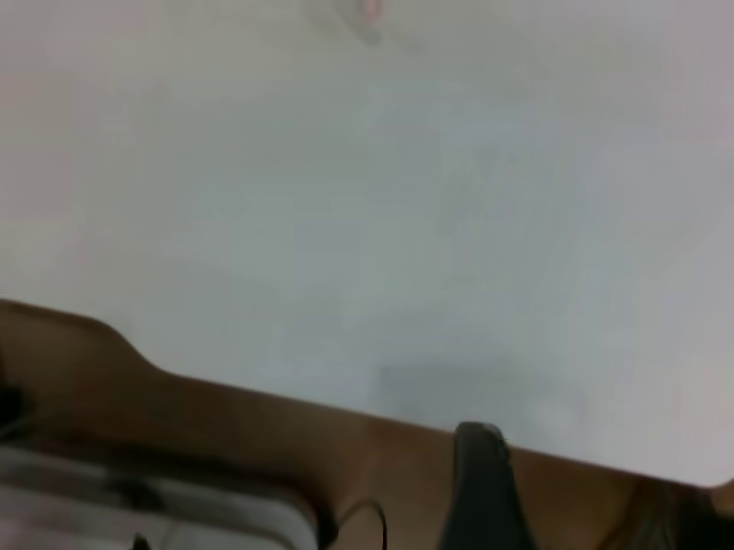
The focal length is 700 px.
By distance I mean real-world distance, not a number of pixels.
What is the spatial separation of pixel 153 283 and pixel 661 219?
0.35 m

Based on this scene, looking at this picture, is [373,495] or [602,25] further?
[373,495]

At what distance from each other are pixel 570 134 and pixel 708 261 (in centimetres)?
12.7

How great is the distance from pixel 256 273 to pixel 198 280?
0.04 meters

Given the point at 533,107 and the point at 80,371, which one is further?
the point at 80,371

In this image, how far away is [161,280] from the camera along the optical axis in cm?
46.6

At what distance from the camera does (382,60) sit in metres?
0.48

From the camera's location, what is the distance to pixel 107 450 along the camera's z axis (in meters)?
1.37

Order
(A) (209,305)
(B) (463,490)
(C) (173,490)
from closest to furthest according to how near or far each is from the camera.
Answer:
1. (B) (463,490)
2. (A) (209,305)
3. (C) (173,490)

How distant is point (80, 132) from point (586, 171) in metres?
0.34

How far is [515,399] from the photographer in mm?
468

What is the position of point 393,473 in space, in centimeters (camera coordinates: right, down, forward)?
(6.5, 37.8, 136.9)

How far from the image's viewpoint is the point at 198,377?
18.26 inches

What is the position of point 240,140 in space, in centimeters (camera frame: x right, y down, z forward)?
(-8.1, -9.5, 47.3)

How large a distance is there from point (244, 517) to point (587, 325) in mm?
943

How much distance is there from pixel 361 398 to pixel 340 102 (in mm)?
201

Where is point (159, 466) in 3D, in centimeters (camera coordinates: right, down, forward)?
(-39.0, 36.2, 136.5)

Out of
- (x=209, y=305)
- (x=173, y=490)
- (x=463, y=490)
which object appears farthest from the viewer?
(x=173, y=490)

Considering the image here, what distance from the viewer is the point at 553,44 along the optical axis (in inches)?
18.98

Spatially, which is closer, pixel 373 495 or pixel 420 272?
pixel 420 272

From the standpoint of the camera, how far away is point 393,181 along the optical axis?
0.47 meters

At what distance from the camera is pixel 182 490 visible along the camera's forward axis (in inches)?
50.58

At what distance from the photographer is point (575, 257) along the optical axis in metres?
0.48
